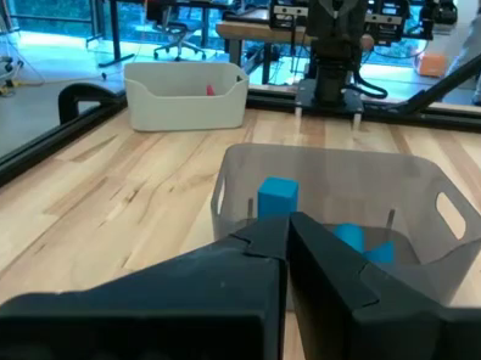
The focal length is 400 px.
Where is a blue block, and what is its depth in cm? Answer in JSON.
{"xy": [278, 192], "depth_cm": 33.1}
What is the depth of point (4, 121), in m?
2.814
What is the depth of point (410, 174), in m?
0.383
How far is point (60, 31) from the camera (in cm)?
451.6
